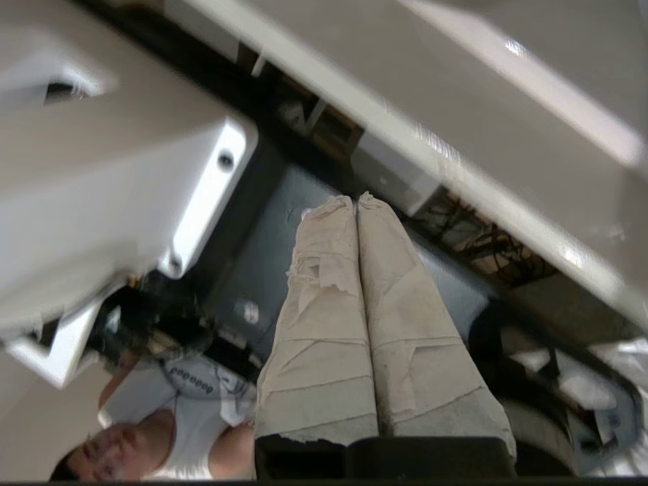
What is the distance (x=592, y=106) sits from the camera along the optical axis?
0.215 m

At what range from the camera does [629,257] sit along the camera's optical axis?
0.198 meters

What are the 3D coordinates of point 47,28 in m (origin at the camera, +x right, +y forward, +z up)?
(-0.152, 0.253, 0.118)

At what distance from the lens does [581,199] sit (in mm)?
201

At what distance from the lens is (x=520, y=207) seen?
19.4 cm

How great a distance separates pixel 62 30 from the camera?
0.259 m

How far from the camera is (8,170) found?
0.605 ft

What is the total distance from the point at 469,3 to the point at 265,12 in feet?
0.314

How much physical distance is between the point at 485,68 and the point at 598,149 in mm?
63

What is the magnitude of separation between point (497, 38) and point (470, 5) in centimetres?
2.0

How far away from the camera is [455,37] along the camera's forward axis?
0.211 m

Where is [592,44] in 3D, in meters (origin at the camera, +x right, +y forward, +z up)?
(0.128, 0.225, 0.095)

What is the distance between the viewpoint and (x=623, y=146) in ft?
0.705

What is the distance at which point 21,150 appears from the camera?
0.634 ft

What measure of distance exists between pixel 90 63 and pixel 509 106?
0.217 metres

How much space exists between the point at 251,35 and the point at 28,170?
108 millimetres

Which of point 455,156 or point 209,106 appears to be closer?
point 455,156

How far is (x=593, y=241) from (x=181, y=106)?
22.0 cm

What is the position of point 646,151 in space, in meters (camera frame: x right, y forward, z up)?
(0.146, 0.215, 0.041)

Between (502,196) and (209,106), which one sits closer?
(502,196)
